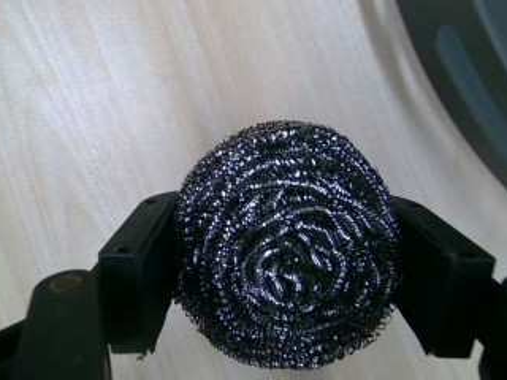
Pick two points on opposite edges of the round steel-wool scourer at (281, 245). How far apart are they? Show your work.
Physical size ≈ 4.9 cm
Opposite edges: (179, 245), (396, 245)
Size in the image = 396 − 179 = 217 px
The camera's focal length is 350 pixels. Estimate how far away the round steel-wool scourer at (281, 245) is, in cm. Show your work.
Distance = focal length × physical size ÷ size in the image = 350 × 4.9 ÷ 217 = 7.9 cm
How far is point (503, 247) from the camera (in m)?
0.155
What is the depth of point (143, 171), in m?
0.150
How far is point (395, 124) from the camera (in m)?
0.151
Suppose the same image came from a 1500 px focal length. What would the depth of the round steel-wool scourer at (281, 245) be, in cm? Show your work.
Distance = focal length × physical size ÷ size in the image = 1500 × 4.9 ÷ 217 = 33.9 cm
